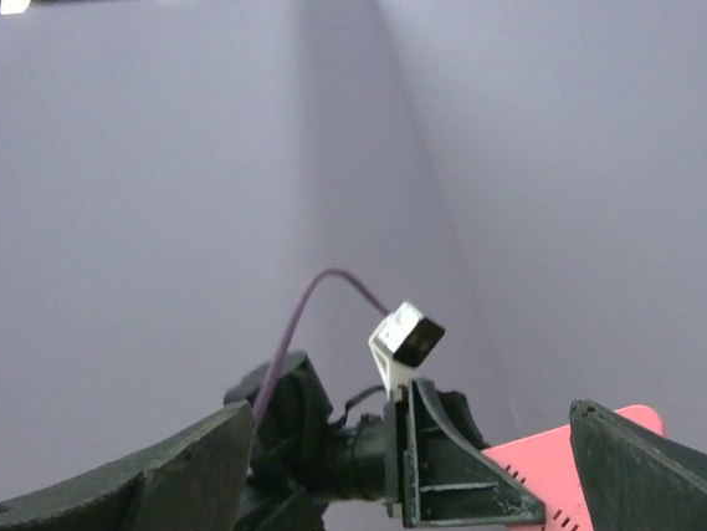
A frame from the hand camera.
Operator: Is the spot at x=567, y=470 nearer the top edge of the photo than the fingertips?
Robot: No.
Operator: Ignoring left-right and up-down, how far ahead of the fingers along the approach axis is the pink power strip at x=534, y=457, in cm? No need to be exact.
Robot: 9 centimetres from the fingertips.
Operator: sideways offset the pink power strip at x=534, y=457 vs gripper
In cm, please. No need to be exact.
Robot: 8 centimetres right to line up with the pink power strip at x=534, y=457.
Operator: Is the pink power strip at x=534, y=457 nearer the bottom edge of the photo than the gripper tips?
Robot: Yes.
